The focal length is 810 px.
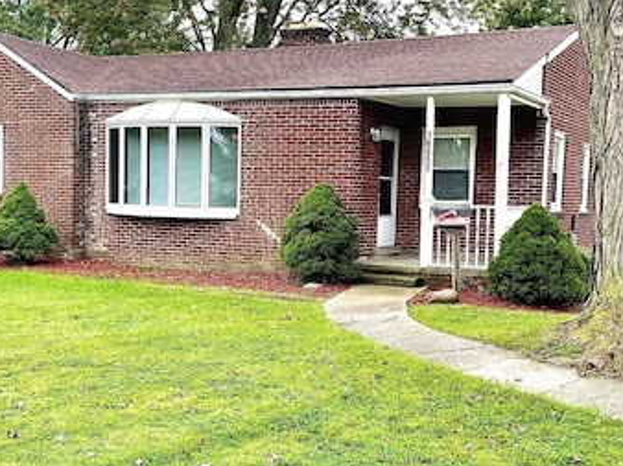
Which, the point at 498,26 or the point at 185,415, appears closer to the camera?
the point at 185,415

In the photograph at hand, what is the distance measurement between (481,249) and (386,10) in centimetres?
1736

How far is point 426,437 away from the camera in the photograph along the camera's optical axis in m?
5.03

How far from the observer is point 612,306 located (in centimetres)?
718

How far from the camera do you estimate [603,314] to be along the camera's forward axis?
7201mm

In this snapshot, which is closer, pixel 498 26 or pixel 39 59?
pixel 39 59

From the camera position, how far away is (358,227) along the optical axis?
42.1 ft

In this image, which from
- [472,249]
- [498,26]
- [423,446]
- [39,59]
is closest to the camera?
[423,446]

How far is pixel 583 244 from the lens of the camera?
1674cm

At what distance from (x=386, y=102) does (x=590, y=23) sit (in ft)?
19.5

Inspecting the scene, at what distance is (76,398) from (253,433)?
1.48 metres

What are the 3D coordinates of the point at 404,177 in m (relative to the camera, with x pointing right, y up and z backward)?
(1.71, 1.01, -14.88)

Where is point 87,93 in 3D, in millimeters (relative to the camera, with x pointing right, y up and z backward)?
(-4126, 2573, -14989)

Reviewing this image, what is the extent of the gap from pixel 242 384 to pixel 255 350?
1.25m

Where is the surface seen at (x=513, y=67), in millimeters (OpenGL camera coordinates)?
(3068, 2513, -12342)

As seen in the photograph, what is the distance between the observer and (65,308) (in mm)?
9753

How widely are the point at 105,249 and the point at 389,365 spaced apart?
9291 millimetres

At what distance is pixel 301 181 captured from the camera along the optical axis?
43.2ft

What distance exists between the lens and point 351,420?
5.35 metres

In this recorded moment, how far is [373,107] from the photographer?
43.6 ft

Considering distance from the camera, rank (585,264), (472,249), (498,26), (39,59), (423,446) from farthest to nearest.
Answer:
1. (498,26)
2. (39,59)
3. (472,249)
4. (585,264)
5. (423,446)

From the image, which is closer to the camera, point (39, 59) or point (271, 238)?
point (271, 238)

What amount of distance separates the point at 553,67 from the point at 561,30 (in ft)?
3.89
